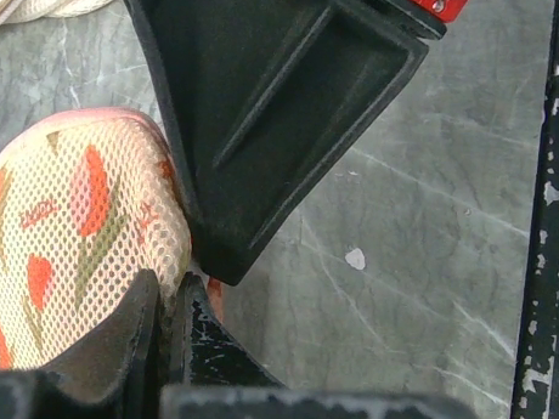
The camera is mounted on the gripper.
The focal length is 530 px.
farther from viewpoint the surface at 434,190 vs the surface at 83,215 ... the surface at 434,190
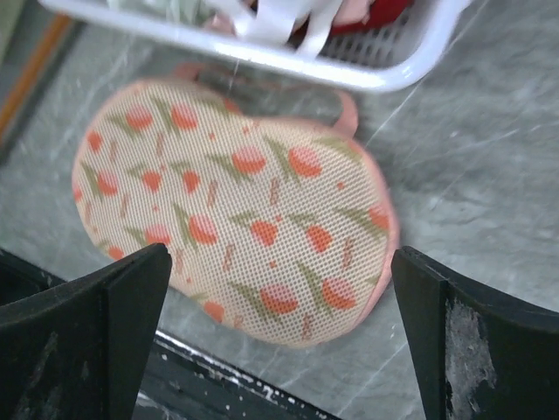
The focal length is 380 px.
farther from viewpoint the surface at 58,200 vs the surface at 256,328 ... the surface at 58,200
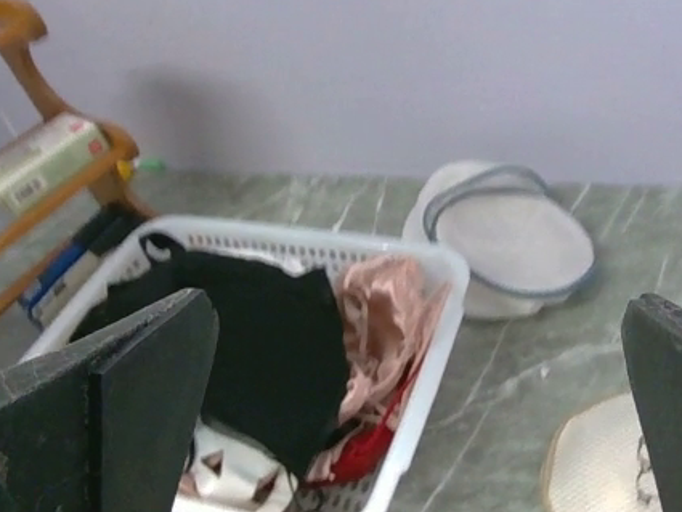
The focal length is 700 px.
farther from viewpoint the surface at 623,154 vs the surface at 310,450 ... the surface at 623,154
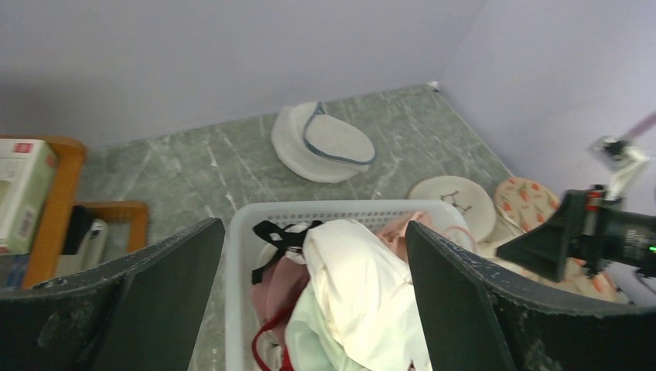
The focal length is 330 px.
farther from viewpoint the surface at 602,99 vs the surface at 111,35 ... the surface at 602,99
